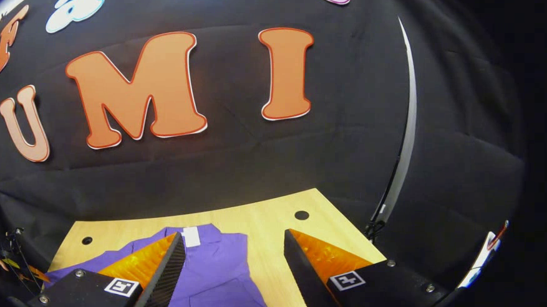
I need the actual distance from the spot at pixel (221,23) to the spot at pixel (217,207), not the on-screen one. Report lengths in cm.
Around 69.4 cm.

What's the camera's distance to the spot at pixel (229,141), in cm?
Around 56.9 cm.

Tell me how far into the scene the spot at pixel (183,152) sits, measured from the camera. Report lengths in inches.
The depth is 21.0 in.

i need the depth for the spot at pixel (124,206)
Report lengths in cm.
It's roughly 55.9 cm from the lens.

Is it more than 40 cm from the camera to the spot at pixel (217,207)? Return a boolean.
true

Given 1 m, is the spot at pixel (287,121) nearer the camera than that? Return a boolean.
true

